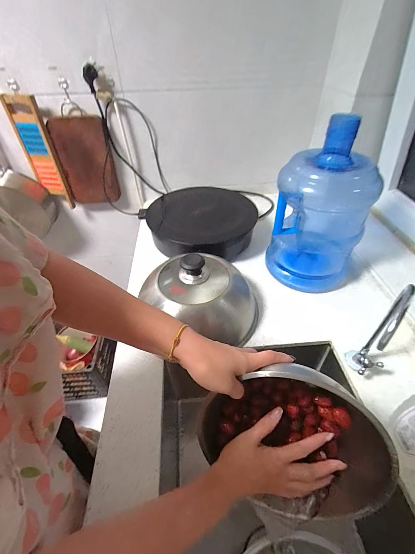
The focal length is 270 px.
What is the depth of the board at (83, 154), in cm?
89.3
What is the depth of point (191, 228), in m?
0.756
